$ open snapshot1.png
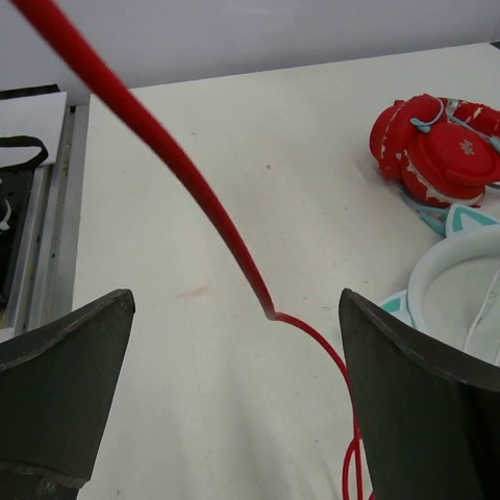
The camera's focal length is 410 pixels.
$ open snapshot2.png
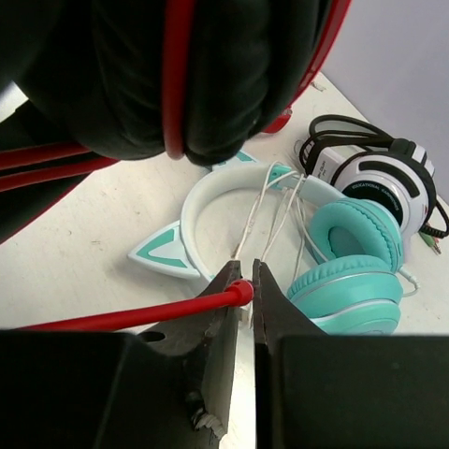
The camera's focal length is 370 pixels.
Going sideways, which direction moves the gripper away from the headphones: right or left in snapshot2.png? Left
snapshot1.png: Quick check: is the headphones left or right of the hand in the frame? Right
